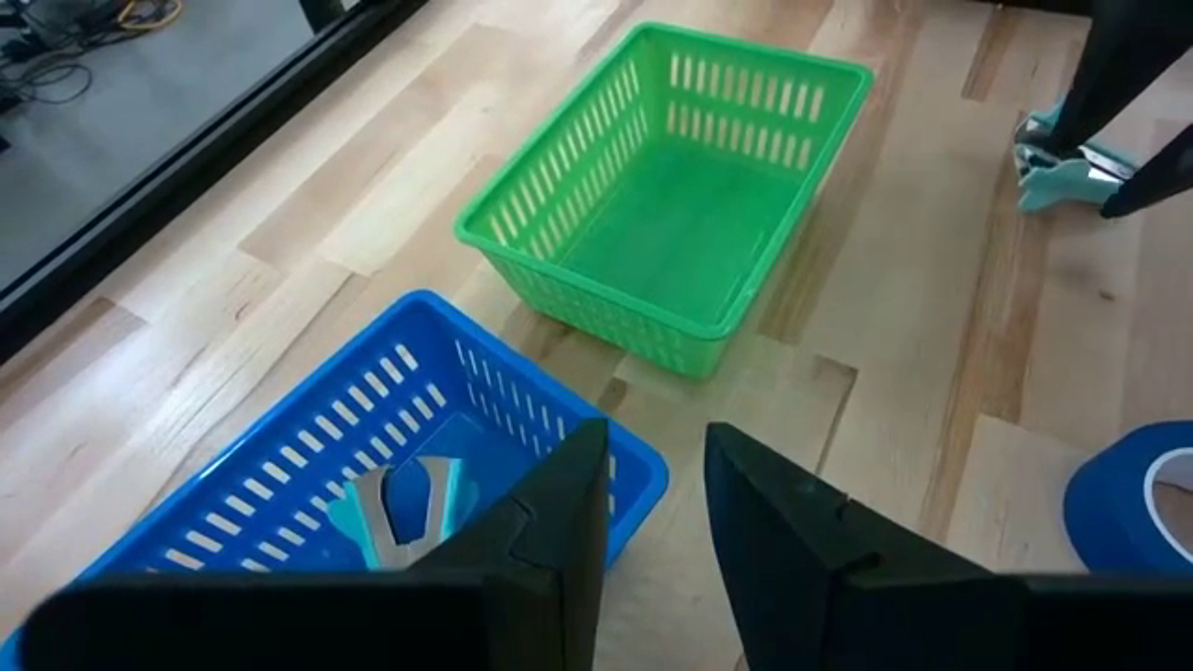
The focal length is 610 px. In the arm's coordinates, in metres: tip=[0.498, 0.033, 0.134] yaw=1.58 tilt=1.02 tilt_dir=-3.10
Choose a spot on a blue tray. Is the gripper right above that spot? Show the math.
Blue tray: at (280, 489)
Where the gripper would land: (654, 613)
Gap right in the image ≈ -0.122 m
Gap up in the image ≈ 0.032 m
Image right, in the arm's axes = (cos(yaw), sin(yaw)) = (cos(1.58), sin(1.58)) = (-0.009, 1.000)
Image up, in the arm's axes = (-sin(yaw), cos(yaw)) = (-1.000, -0.009)
Move = gap right × image right + gap up × image up = -0.122 × (-0.009, 1.000) + 0.032 × (-1.000, -0.009) = (-0.031, -0.122) m
New position = tip + move = (0.498, 0.033) + (-0.031, -0.122) = (0.467, -0.089) m
Length of the move = √((-0.031)² + (-0.122)²) = 0.126 m
Lined up (within 0.02 m)? 0.126 ≥ 0.02, so no
